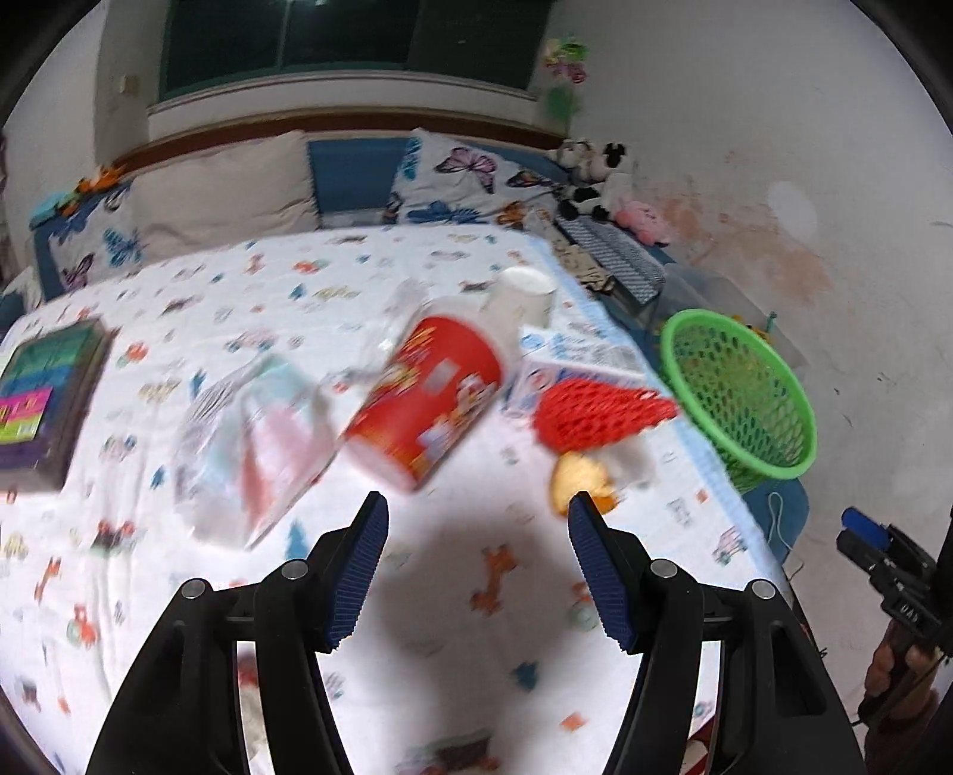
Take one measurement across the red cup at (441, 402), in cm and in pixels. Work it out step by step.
Real size: about 6.6 cm
Edges: (386, 366), (472, 422)
Size in pixels = sqrt((472 - 386)^2 + (422 - 366)^2) = 103 px
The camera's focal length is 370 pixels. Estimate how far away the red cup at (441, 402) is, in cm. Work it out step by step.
Distance = focal length * real size / size in pixels = 370 * 6.6 / 103 = 23.7 cm
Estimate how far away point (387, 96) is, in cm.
127.3
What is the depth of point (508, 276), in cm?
30.3
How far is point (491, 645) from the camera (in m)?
0.182
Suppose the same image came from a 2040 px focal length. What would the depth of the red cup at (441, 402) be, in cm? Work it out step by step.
Distance = focal length * real size / size in pixels = 2040 * 6.6 / 103 = 130.7 cm
